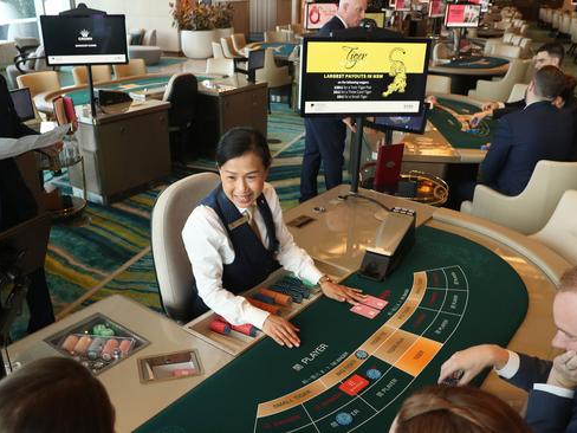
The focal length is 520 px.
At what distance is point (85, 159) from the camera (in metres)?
4.08

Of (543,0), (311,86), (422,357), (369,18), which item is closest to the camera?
(422,357)

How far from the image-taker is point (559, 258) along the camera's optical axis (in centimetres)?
177

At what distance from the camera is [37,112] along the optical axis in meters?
3.97

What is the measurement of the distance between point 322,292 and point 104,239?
8.12 ft

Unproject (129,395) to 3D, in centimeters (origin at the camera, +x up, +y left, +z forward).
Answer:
(-39, 35, 113)

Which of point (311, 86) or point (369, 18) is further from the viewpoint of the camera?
point (369, 18)

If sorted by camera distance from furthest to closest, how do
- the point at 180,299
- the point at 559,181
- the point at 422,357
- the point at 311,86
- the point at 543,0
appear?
1. the point at 543,0
2. the point at 559,181
3. the point at 311,86
4. the point at 180,299
5. the point at 422,357

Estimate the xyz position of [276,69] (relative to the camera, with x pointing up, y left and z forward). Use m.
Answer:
(1.98, 0.17, 6.98)

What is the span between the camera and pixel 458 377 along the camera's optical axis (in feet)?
3.89

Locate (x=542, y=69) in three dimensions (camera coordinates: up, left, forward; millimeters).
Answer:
(804, -1382, 2894)

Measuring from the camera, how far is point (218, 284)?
59.2 inches

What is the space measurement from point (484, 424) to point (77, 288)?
9.23 ft

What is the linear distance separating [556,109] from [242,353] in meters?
2.35

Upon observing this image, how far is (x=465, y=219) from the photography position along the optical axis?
206 cm

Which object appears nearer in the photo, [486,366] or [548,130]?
[486,366]

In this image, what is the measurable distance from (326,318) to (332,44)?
112cm

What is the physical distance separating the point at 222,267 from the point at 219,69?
5119 millimetres

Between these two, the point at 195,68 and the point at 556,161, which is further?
the point at 195,68

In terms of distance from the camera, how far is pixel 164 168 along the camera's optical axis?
4644mm

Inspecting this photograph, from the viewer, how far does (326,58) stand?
2.04 metres

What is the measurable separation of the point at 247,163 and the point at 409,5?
29.6 feet

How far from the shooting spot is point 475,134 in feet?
11.9
